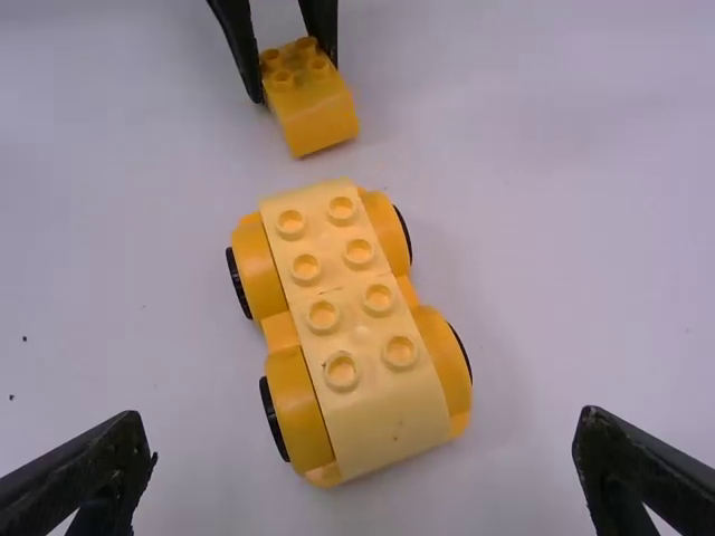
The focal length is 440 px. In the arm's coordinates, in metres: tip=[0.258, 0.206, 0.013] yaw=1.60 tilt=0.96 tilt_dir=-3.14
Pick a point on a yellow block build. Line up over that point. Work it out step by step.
Yellow block build: pixel (365, 385)
Going straight down, the gripper lands at: (359, 444)
Error right in the image ≈ 0.001 m
Error up in the image ≈ 0.014 m
Image right, in the arm's axes = (cos(yaw), sin(yaw)) = (cos(1.60), sin(1.60)) = (-0.029, 1.000)
Image up, in the arm's axes = (-sin(yaw), cos(yaw)) = (-1.000, -0.029)
Move = error right * image right + error up * image up = 0.001 * (-0.029, 1.000) + 0.014 * (-1.000, -0.029) = (-0.014, 0.001) m
Goal = tip + move = (0.258, 0.206) + (-0.014, 0.001) = (0.244, 0.207) m
Length of the move = sqrt((-0.014)^2 + 0.001^2) = 0.014 m
Lined up already (within 0.02 m)? 0.014 < 0.02, so yes
